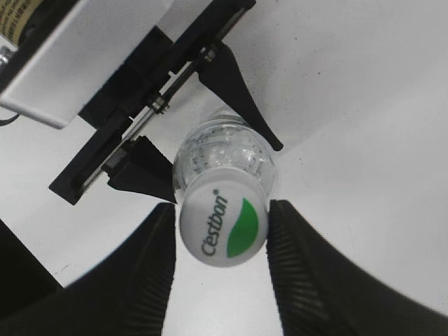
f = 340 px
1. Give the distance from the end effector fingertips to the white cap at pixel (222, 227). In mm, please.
10 mm away.
